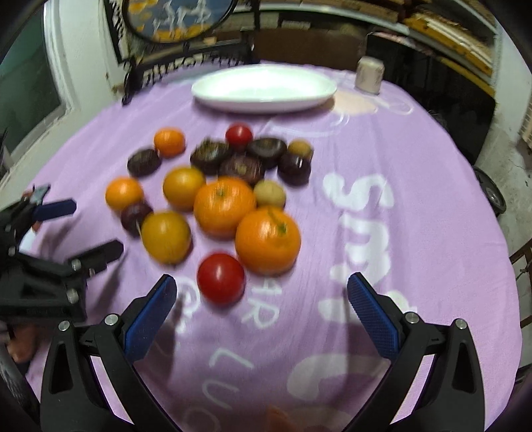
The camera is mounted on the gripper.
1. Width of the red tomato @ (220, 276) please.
3.0 cm
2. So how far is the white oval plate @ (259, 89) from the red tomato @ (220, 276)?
36.2 cm
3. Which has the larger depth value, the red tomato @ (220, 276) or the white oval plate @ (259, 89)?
the white oval plate
